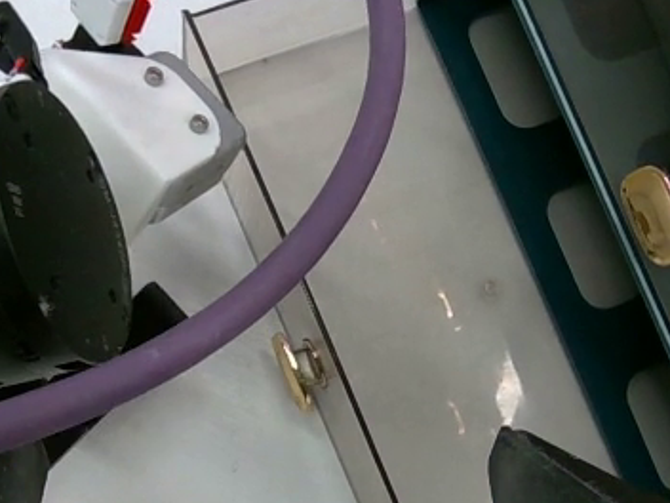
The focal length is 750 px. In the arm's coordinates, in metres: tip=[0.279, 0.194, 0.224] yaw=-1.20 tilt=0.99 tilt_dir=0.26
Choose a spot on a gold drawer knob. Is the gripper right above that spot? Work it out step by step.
Gold drawer knob: at (303, 370)
Spot straight below the gripper: (193, 439)
Gap right in the picture ≈ 0.046 m
Gap up in the picture ≈ 0.031 m
Picture right, in the arm's axes = (cos(yaw), sin(yaw)) = (cos(-1.20), sin(-1.20)) = (0.362, -0.932)
Picture up, in the arm's axes = (-sin(yaw), cos(yaw)) = (0.932, 0.362)
Move = gap right × picture right + gap up × picture up = 0.046 × (0.362, -0.932) + 0.031 × (0.932, 0.362) = (0.046, -0.032) m
Target = tip + move = (0.279, 0.194) + (0.046, -0.032) = (0.325, 0.162) m
Distance to move = √(0.046² + (-0.032)²) = 0.056 m
Lined up (within 0.02 m)? 0.056 ≥ 0.02, so no
